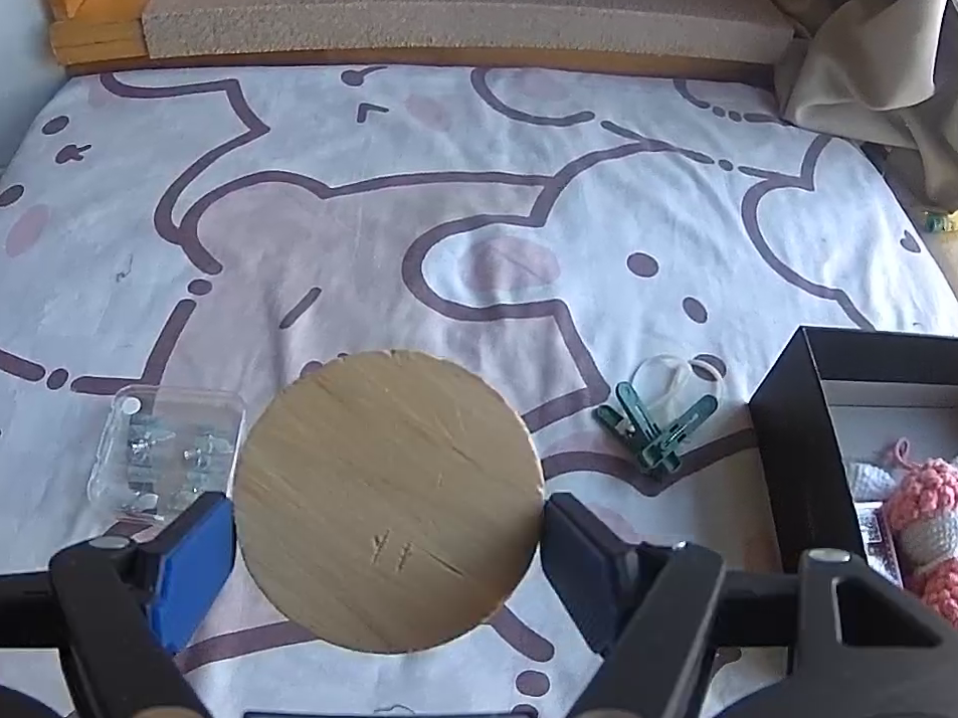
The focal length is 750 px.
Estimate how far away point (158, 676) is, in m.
0.069
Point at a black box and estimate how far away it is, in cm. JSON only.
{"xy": [929, 405], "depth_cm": 37.7}
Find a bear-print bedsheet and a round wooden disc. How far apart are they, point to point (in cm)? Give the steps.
Bear-print bedsheet: at (236, 228), depth ≈ 46.1 cm
Round wooden disc: at (387, 482), depth ≈ 15.0 cm
Offset in the image plane ≈ 13.5 cm
Depth offset = 46.1 - 15.0 = 31.1 cm
Straight-line distance = √(offset in the image plane² + depth offset²) = √(13.5² + 31.1²) = 33.9 cm
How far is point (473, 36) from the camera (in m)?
0.556
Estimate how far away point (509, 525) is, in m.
0.146
